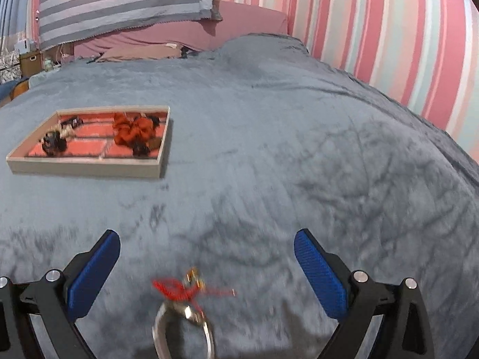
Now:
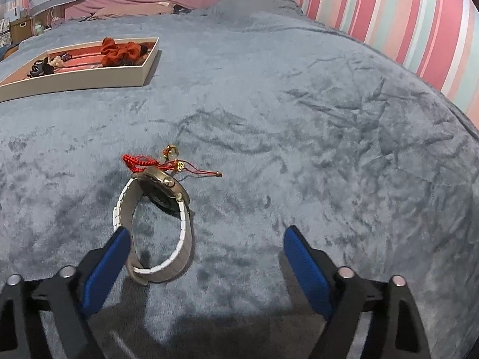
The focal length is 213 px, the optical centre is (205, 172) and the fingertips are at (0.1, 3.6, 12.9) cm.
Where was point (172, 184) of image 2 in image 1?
[200, 320]
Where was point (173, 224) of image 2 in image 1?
[199, 334]
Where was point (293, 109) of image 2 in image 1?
[303, 206]
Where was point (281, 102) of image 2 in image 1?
[292, 199]
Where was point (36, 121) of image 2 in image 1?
[58, 217]
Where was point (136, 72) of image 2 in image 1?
[153, 168]
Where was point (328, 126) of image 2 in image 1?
[334, 223]
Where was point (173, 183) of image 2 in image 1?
[199, 318]
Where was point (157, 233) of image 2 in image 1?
[187, 341]
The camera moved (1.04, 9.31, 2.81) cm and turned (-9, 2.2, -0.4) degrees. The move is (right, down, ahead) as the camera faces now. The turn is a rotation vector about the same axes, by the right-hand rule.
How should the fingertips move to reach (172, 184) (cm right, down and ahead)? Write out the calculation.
In image 1: (200, 320)
Lens distortion: too large to triangulate
Estimated depth ≈ 13.9 cm
Right of the camera = (x - centre x) × depth / focal length = (172 - 205) × 13.9 / 213 = -2.2 cm
Down from the camera = (y - centre y) × depth / focal length = (184 - 172) × 13.9 / 213 = 0.8 cm
Offset = (right, down, depth) - fingertips = (-2.2, 0.8, 13.9) - (0.1, 3.6, 12.9) = (-2.3, -2.8, 1.0) cm
Between the fingers? no
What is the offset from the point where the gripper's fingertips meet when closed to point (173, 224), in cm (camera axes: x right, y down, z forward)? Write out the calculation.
In image 1: (199, 334)
Lens distortion: too large to triangulate
Estimated depth ≈ 15.5 cm
Right of the camera = (x - centre x) × depth / focal length = (173 - 205) × 15.5 / 213 = -2.3 cm
Down from the camera = (y - centre y) × depth / focal length = (224 - 172) × 15.5 / 213 = 3.8 cm
Offset = (right, down, depth) - fingertips = (-2.3, 3.8, 15.5) - (0.1, 3.6, 12.9) = (-2.4, 0.2, 2.6) cm
Between the fingers? no
